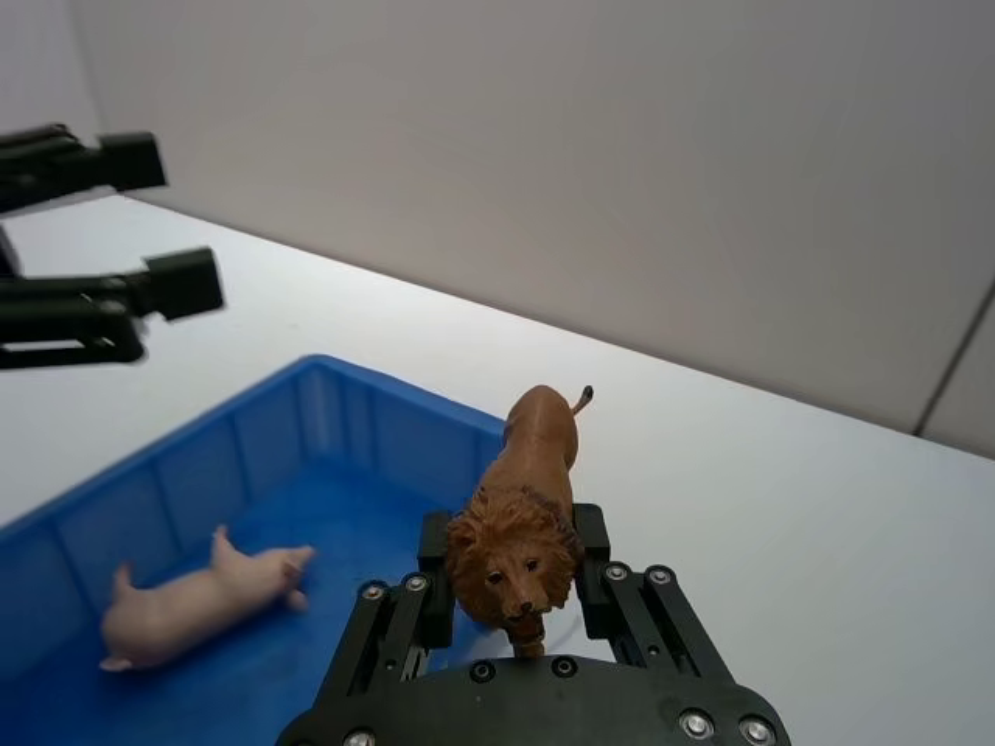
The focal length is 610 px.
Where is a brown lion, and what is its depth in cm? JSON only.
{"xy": [527, 515], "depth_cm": 14.6}
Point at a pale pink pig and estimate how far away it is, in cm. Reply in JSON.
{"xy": [195, 603], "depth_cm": 27.2}
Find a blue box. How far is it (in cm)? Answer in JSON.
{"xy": [335, 411], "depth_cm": 37.9}
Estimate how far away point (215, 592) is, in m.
0.278
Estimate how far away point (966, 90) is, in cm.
36.5
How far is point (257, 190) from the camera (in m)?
0.685
